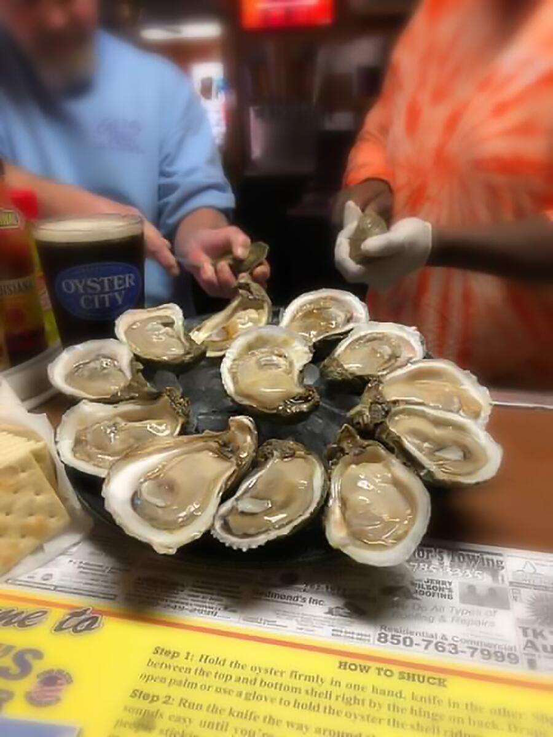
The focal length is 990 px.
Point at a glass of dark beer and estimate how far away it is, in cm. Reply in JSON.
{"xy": [91, 272], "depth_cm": 86.6}
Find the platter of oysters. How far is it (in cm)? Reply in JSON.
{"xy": [270, 428], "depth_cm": 72.3}
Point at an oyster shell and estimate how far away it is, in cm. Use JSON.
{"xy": [178, 484], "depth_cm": 66.0}
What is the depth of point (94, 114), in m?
1.124
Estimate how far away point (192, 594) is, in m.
0.634
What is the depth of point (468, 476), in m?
0.653
